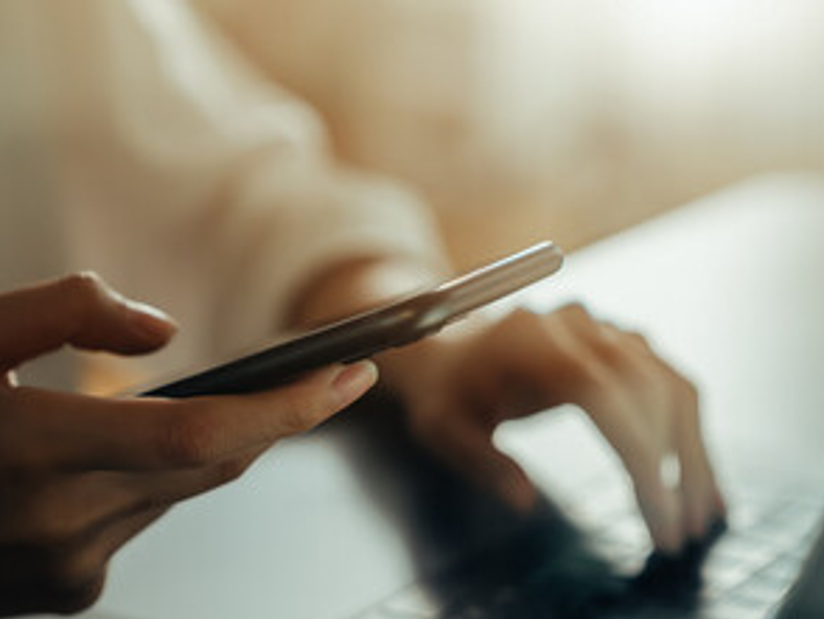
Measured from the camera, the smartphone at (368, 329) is 23.9 inches away.
